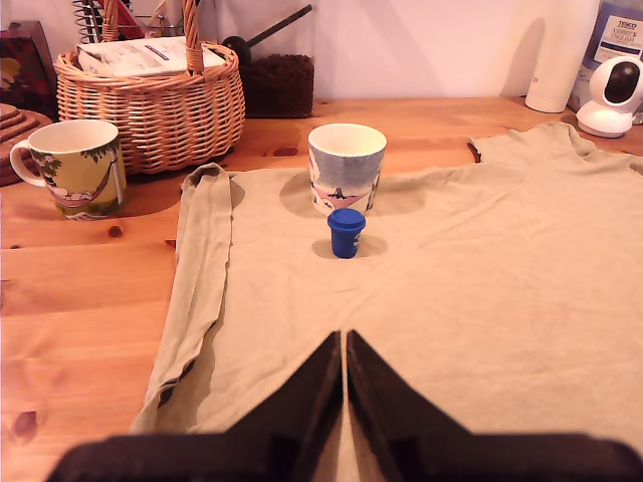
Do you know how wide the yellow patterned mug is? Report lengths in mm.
109 mm.

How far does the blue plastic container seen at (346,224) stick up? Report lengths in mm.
44 mm.

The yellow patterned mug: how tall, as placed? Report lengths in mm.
79 mm.

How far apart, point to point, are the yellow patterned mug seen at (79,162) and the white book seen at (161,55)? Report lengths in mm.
186 mm.

